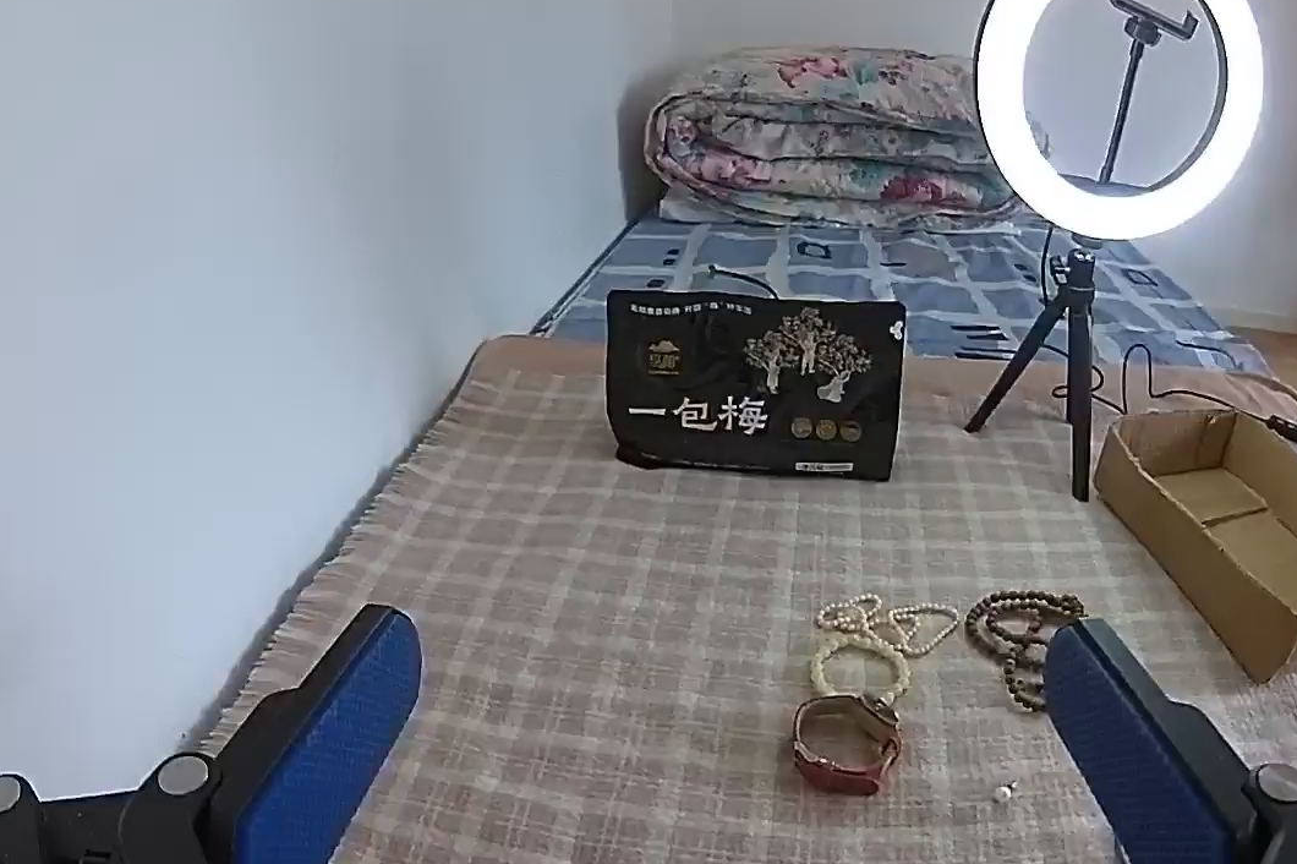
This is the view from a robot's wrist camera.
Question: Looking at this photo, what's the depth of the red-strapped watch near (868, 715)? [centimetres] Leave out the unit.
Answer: 38.3

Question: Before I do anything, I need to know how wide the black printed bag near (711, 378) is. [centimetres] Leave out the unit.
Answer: 14.0

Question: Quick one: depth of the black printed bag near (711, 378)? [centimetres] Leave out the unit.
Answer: 60.1

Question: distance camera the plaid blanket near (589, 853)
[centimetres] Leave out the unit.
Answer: 32.2

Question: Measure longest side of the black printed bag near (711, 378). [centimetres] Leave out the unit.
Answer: 23.3

